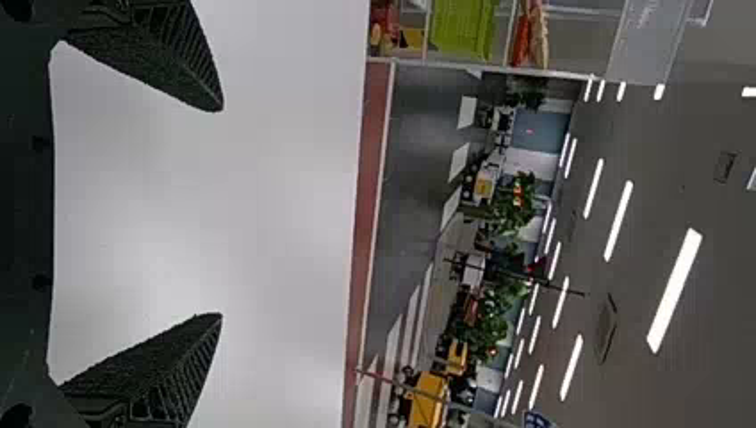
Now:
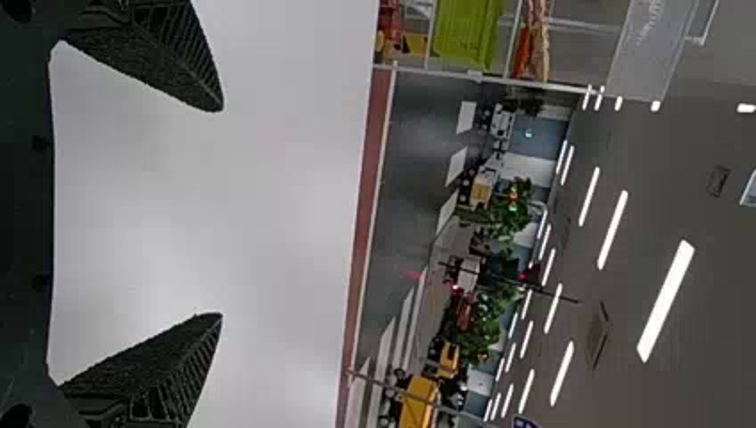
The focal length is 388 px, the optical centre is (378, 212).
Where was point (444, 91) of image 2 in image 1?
[444, 87]
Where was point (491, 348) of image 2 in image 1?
[499, 344]
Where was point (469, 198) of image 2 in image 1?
[473, 194]
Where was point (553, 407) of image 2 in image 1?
[563, 402]
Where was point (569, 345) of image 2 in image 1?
[578, 339]
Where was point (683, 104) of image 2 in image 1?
[686, 91]
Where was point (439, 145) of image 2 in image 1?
[440, 141]
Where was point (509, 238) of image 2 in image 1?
[513, 232]
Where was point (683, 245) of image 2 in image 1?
[691, 233]
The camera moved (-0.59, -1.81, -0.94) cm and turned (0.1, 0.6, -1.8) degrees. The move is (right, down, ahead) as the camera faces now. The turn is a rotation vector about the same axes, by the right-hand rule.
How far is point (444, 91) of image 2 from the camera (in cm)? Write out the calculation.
In image 1: (444, 87)
Lens distortion: small
With the camera's turn undone = (444, 87) rotated by (-0.1, -0.6, 1.8) degrees = (444, 90)
Disparity in y = 90 − 91 = -1 px, too small to triangulate
Estimated depth ≈ 491.9 cm
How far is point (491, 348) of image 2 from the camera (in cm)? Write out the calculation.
In image 1: (499, 344)
Lens distortion: small
With the camera's turn undone = (499, 344) rotated by (-0.1, -0.6, 1.8) degrees = (490, 348)
Disparity in x = 490 − 491 = -1 px, too small to triangulate
Estimated depth ≈ 889.4 cm
